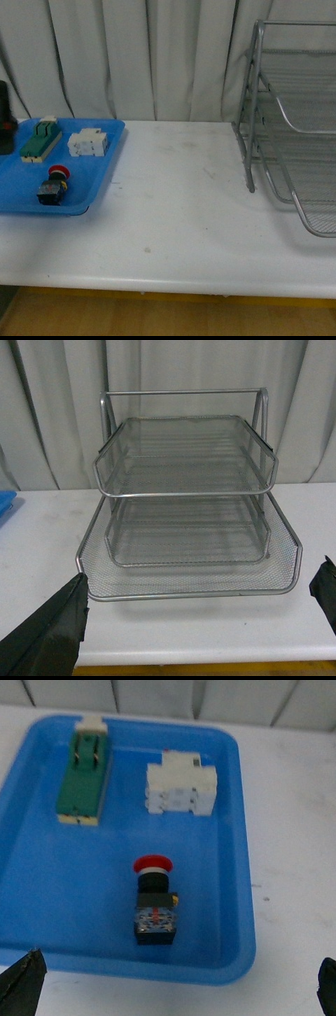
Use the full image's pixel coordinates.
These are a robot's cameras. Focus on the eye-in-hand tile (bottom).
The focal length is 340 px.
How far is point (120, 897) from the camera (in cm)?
33.7
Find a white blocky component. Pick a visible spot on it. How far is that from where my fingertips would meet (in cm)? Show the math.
Where the fingertips would meet: pixel (175, 954), depth ≈ 10.2 cm
White blocky component: pixel (181, 784), depth ≈ 37.5 cm
Ahead = object depth - fingertip depth = 37.5 - 10.2 = 27.3 cm
Right of the fingertips ≈ 3.1 cm
Down from the fingertips ≈ -13.2 cm
Total distance = sqrt(ahead^2 + right^2 + down^2) = sqrt(27.3^2 + 3.1^2 + (-13.2)^2) = 30.5 cm
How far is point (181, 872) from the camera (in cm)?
35.5
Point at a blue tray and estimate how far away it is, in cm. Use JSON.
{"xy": [36, 887], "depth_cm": 34.1}
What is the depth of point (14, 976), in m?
0.084
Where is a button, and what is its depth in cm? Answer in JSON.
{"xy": [154, 900], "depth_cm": 29.8}
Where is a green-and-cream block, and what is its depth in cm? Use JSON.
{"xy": [81, 772], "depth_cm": 38.8}
